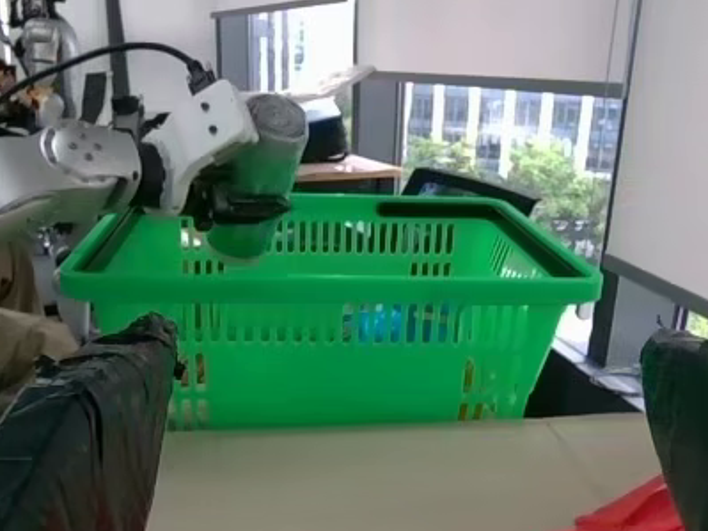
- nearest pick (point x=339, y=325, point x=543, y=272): Point x=339, y=325.
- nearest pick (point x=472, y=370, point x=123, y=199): Point x=123, y=199.
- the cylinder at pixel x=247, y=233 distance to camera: 558mm.
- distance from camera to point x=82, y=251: 487mm.
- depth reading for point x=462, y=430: 547mm.
